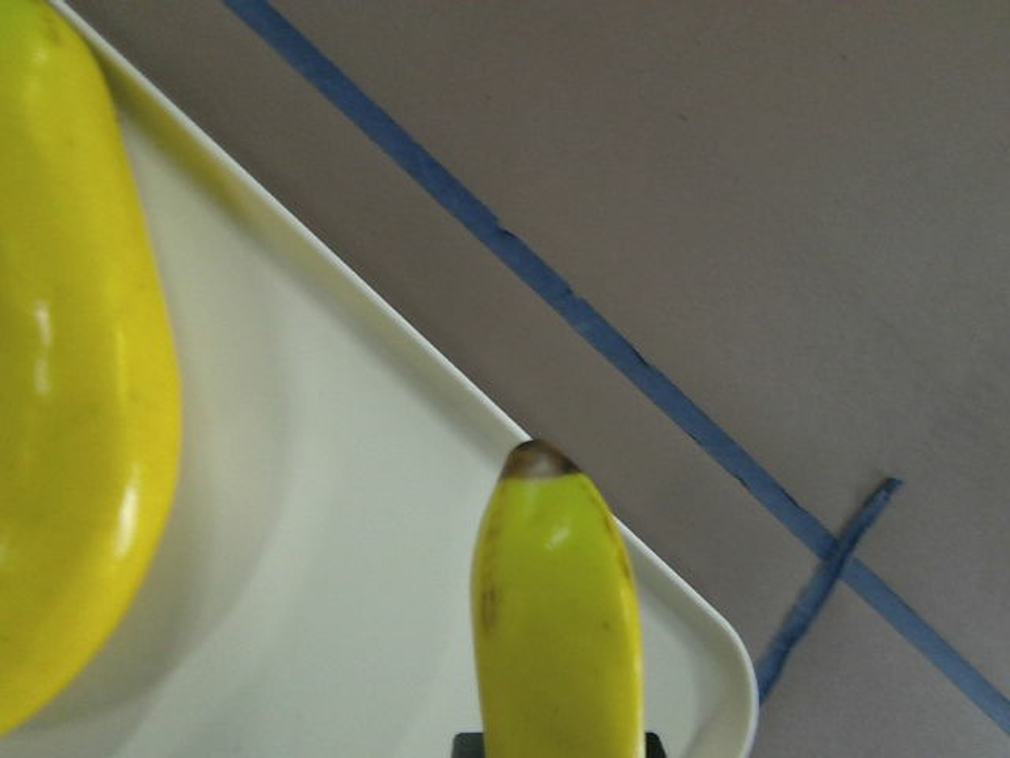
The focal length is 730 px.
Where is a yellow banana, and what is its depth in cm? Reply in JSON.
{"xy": [553, 583], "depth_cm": 12.6}
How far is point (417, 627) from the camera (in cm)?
22.1
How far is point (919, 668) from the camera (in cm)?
27.2
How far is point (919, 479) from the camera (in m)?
0.278
